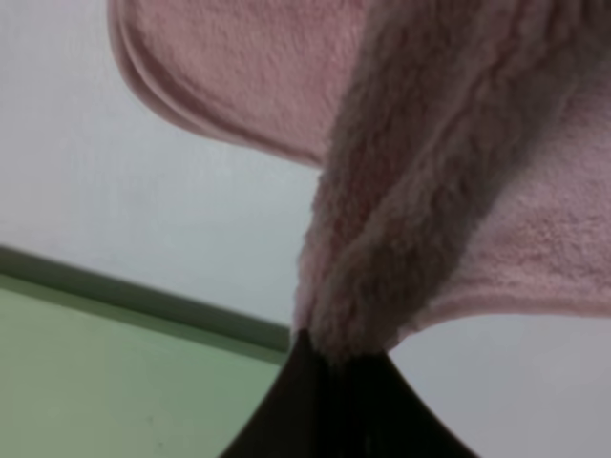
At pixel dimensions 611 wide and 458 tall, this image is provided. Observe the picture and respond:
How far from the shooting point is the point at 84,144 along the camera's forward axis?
208mm

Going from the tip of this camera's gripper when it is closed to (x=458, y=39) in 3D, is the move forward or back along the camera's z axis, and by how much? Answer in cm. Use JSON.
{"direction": "forward", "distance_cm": 2.5}

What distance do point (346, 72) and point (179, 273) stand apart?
115 mm

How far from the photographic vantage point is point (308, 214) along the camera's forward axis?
0.703 feet

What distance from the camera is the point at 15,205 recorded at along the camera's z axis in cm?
22.6

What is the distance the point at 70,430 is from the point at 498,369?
21.2cm

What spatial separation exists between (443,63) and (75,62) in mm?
119

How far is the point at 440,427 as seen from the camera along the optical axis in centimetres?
8.5

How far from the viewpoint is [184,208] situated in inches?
8.62

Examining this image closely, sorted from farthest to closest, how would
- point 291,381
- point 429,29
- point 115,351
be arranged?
point 115,351 → point 429,29 → point 291,381

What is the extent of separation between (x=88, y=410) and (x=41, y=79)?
0.546 feet

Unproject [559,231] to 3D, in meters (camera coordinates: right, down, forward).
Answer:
(0.079, -0.001, 0.184)

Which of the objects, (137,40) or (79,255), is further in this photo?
(79,255)

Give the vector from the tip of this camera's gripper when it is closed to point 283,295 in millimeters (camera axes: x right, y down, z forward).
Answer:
(-15, -4, 114)

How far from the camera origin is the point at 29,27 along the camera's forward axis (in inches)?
7.33

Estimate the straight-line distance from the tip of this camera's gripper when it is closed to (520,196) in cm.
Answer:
8.8

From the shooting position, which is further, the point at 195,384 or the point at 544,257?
the point at 195,384

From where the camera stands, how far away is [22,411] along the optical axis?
0.292 m

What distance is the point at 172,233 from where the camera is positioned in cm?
22.6

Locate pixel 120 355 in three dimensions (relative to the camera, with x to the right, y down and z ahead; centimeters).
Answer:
(-8.6, 5.5, 26.3)

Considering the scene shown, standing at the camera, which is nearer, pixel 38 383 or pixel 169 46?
pixel 169 46

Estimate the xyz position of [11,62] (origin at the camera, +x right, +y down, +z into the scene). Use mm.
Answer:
(-99, -57, 193)

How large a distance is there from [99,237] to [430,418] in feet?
0.579

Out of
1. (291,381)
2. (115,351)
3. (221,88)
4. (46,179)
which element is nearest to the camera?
(291,381)

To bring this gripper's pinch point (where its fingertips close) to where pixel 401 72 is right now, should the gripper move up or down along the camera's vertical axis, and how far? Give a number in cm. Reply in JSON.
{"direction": "up", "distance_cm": 7.2}

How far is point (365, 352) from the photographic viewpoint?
10.8cm

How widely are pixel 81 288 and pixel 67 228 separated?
3.0cm
